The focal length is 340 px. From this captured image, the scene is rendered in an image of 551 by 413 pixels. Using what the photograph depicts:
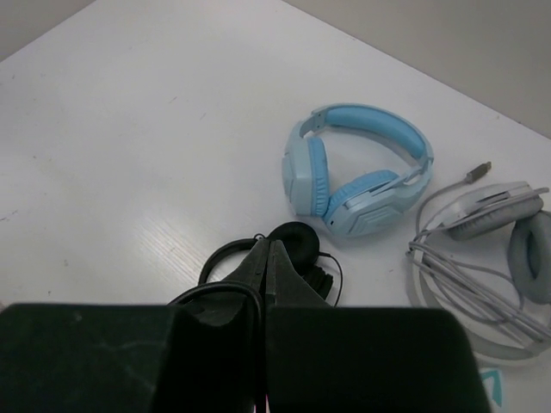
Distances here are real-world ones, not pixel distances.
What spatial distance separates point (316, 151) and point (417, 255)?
0.178 m

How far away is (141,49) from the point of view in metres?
0.613

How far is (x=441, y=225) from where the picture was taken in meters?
0.417

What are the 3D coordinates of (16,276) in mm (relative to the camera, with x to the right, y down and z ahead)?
(-351, 96, 440)

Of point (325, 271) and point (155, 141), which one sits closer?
point (325, 271)

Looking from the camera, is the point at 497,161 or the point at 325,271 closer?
the point at 325,271

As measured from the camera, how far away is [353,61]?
24.07 inches

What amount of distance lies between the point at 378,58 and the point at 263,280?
62.1 centimetres

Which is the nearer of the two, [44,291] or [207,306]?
[207,306]

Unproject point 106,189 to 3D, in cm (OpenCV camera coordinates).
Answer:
(-26.0, -2.1, 49.5)

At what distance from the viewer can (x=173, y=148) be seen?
52.7 cm

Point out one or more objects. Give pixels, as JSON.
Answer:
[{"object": "thin dark cable", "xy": [232, 285]}]

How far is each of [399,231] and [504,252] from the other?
0.483 feet

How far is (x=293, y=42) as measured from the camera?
2.059 ft

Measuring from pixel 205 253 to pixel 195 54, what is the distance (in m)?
0.376

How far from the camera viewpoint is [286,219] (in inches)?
18.92

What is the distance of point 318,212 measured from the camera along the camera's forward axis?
1.367ft

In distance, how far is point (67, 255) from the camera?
1.486ft
